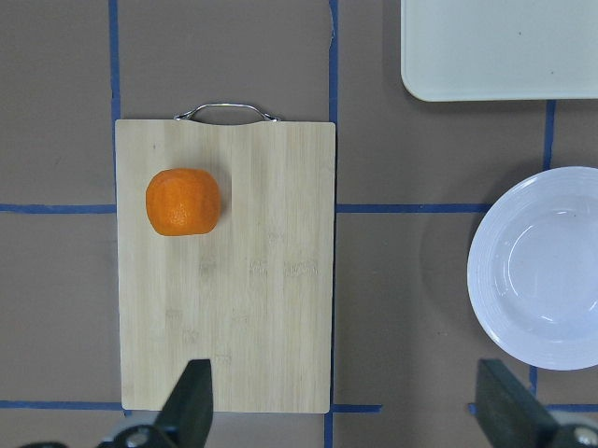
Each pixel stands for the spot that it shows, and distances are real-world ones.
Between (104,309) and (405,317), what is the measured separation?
0.352 metres

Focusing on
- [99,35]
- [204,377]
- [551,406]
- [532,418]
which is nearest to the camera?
[532,418]

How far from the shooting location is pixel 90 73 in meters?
0.479

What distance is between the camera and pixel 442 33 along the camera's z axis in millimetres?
470

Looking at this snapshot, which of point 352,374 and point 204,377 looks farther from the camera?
point 352,374

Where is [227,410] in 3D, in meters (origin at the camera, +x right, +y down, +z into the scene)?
(-0.086, 0.216, 0.507)

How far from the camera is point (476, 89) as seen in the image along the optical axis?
0.476 metres

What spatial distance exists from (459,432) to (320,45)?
480 mm

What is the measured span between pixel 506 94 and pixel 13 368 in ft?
2.142

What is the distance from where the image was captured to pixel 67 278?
50.4cm

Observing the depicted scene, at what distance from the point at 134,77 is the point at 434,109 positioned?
335mm

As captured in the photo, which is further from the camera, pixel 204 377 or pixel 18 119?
pixel 18 119

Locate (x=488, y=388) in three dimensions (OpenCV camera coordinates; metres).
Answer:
(0.059, 0.052, 0.138)

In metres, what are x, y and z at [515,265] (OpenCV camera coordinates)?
(0.242, 0.045, 0.490)

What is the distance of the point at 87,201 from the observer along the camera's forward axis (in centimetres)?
49.4

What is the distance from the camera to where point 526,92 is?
47.6cm

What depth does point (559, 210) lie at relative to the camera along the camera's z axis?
1.564 ft

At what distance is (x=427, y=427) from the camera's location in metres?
0.520

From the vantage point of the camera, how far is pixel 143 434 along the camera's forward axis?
0.345 feet

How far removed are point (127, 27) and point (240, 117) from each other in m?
0.157

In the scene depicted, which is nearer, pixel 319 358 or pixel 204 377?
pixel 204 377

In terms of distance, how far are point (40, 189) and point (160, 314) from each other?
19.7 centimetres

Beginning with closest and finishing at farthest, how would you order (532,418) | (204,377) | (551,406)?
(532,418), (204,377), (551,406)
